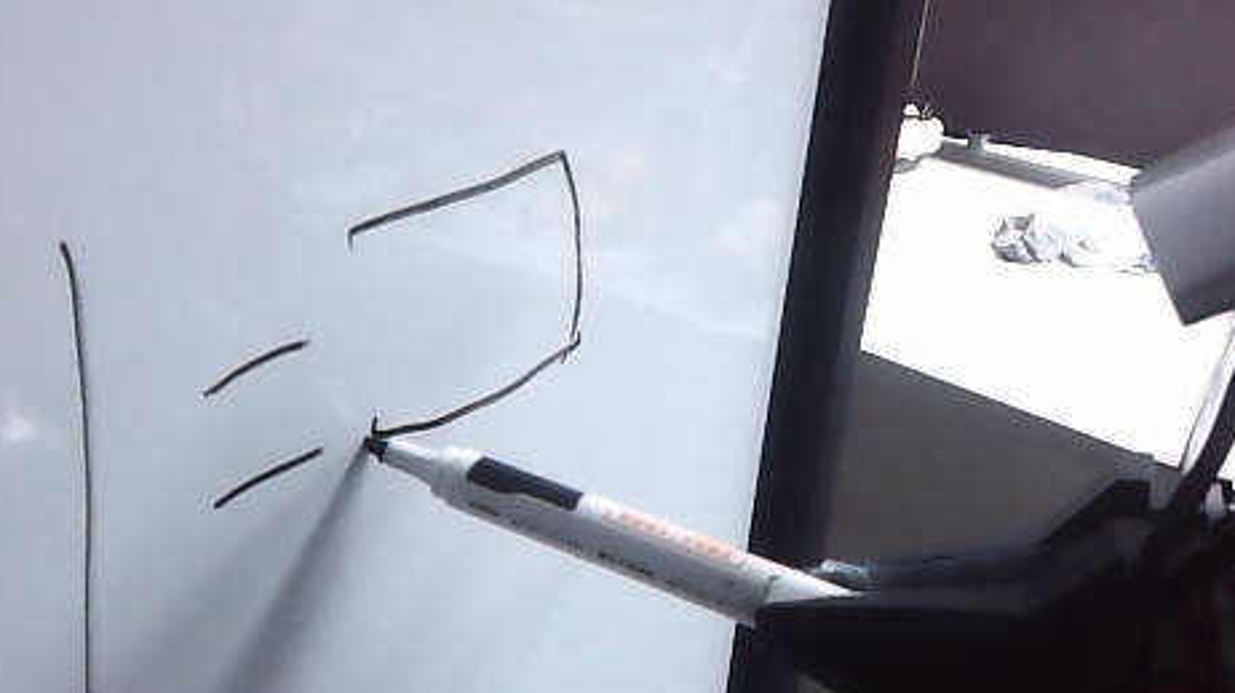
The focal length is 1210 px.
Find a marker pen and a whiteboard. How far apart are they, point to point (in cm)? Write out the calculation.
Marker pen: pixel (691, 565), depth ~ 27.1 cm
Whiteboard: pixel (172, 65), depth ~ 22.9 cm
Gap in the image plane ~ 13.9 cm
Depth gap = 27.1 - 22.9 = 4.2 cm
Total distance = sqrt(gap in the image plane**2 + depth gap**2) = sqrt(13.9**2 + 4.2**2) = 14.5 cm
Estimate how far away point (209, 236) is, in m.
0.248
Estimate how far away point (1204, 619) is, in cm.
21.6
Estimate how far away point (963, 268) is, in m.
1.156
